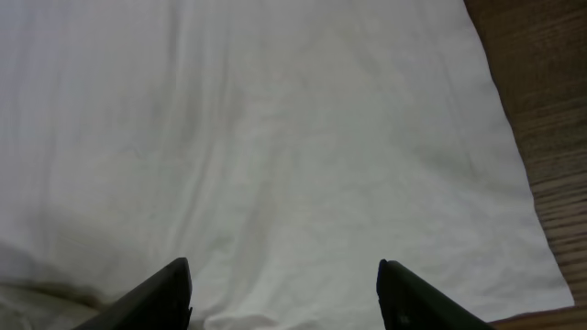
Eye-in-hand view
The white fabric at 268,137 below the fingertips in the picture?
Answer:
no
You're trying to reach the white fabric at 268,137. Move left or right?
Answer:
left
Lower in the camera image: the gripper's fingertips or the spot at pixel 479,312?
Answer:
the spot at pixel 479,312
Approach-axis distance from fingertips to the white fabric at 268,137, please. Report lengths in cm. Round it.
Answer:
12 centimetres
